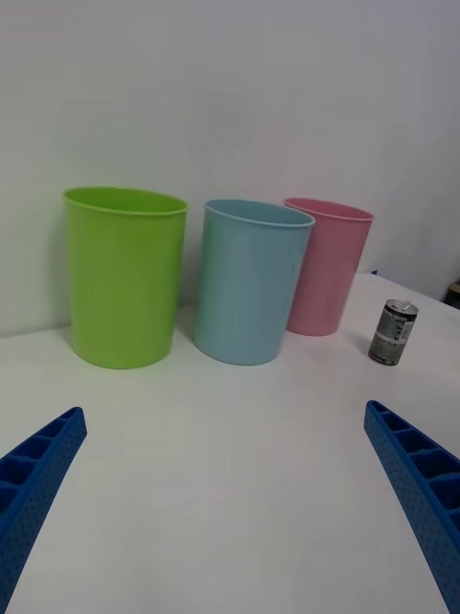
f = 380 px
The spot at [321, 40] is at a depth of 63 cm.
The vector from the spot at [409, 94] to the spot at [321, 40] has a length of 32 cm.
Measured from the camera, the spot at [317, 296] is 63 cm away.
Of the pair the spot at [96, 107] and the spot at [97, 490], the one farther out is the spot at [96, 107].
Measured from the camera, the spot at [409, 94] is 83 cm away.
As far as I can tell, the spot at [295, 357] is 60 cm from the camera.
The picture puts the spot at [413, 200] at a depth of 103 cm.
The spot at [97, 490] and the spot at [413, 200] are 105 cm apart.
